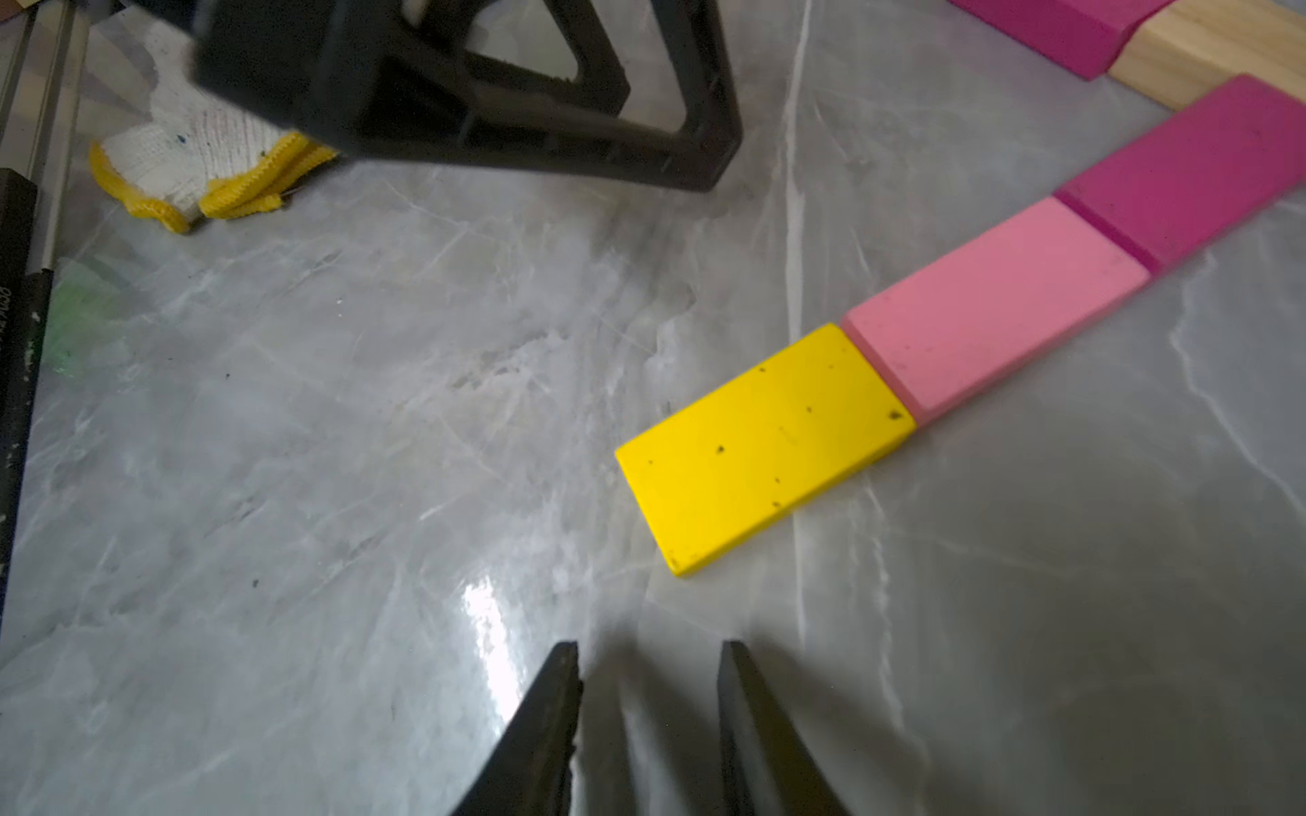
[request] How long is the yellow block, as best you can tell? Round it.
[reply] That's around 6 cm.
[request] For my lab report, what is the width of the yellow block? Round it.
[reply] Just about 3 cm.
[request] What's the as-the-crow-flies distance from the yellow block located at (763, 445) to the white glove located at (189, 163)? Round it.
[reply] 25 cm or so.
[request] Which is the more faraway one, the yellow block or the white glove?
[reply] the white glove
